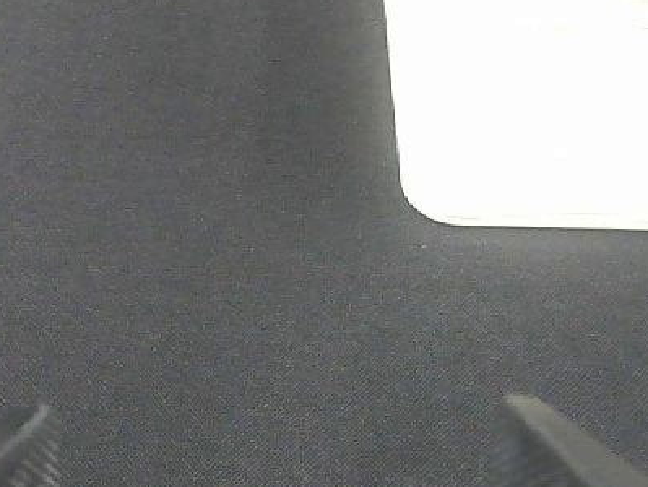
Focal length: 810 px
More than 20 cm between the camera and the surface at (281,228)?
Yes.
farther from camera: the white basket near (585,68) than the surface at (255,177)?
No.
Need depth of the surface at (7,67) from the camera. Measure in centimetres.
55.1 cm from the camera.
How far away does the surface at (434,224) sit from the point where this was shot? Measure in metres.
Looks like 0.480 m.
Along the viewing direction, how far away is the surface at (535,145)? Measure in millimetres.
I'd estimate 422 mm.
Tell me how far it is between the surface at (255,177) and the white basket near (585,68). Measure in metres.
Just about 0.202 m.
